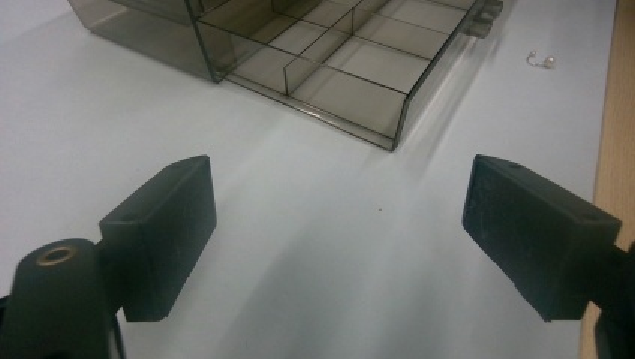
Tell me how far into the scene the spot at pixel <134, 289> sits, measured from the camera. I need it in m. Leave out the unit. 0.066
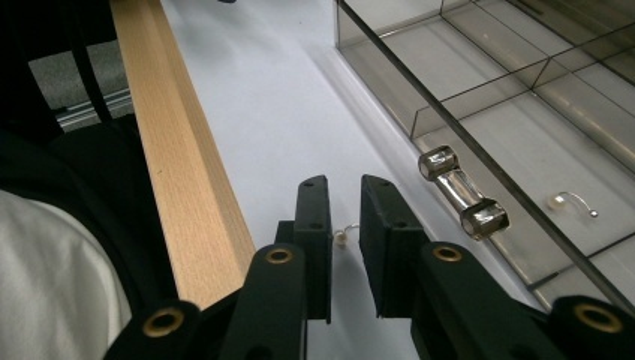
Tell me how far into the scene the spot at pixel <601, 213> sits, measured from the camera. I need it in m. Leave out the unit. 0.120
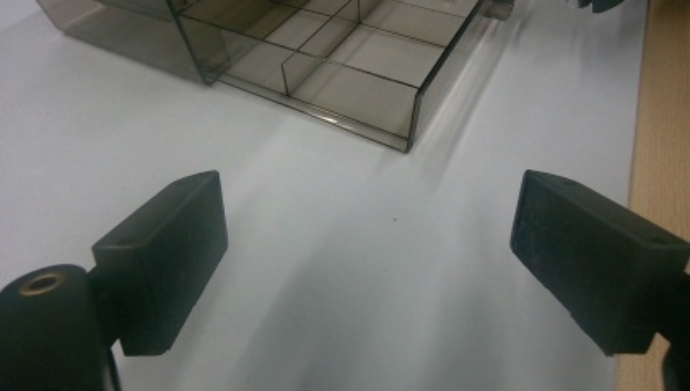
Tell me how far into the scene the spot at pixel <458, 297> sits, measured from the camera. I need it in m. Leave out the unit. 0.111
